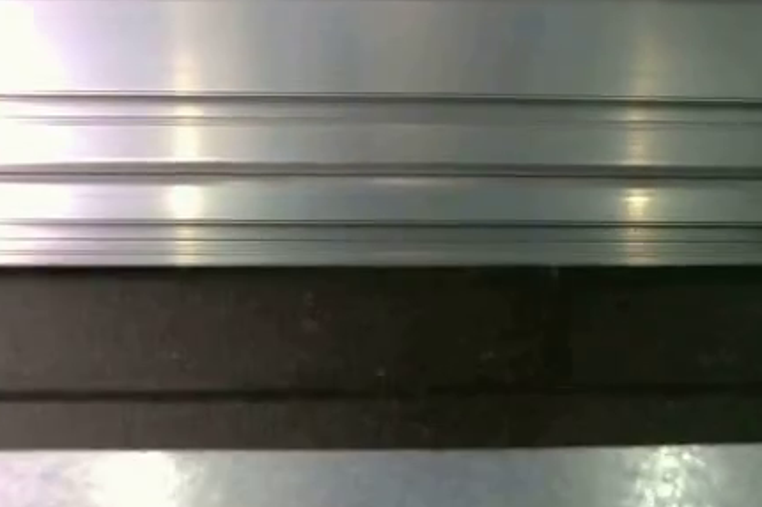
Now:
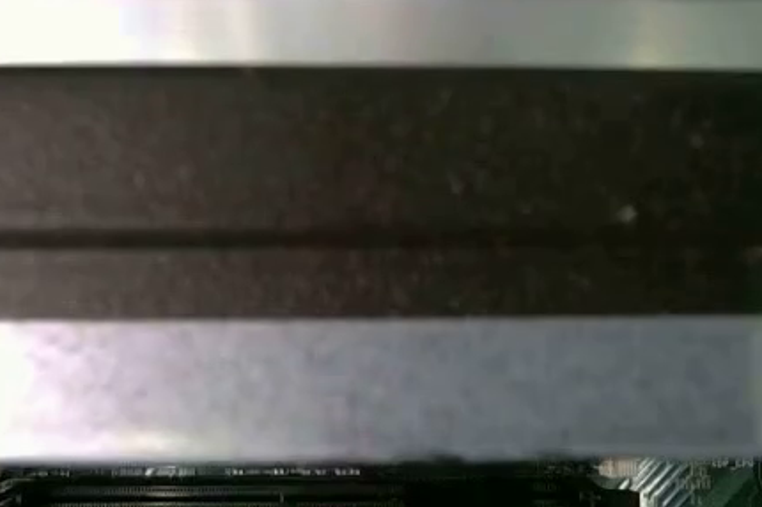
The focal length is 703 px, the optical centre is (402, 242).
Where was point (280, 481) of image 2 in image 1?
hidden
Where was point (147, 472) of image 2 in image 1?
hidden
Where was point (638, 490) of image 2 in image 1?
hidden
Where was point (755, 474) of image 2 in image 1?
out of view
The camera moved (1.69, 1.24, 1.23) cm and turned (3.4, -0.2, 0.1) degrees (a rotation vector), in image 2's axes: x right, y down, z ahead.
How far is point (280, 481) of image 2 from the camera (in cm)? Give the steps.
In image 1: hidden, so can't triangulate
Depth by eye ≈ 17.0 cm
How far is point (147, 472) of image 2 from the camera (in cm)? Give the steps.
In image 1: hidden, so can't triangulate
Depth by eye ≈ 17.4 cm
